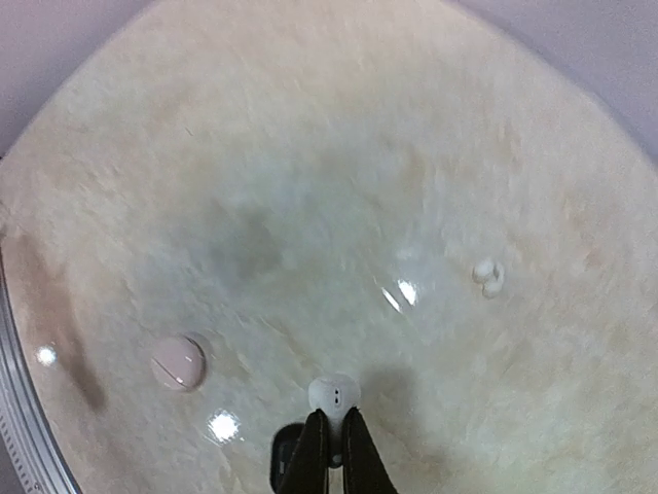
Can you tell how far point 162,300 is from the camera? The depth is 30.2 centimeters.
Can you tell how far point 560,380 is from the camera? The depth is 22.4 centimeters.
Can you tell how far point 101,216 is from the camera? The depth is 34.6 centimeters.
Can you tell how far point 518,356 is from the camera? The depth is 23.7 centimeters.
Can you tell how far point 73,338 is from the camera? The depth is 31.1 centimeters.
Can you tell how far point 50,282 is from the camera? The depth is 33.9 centimeters.
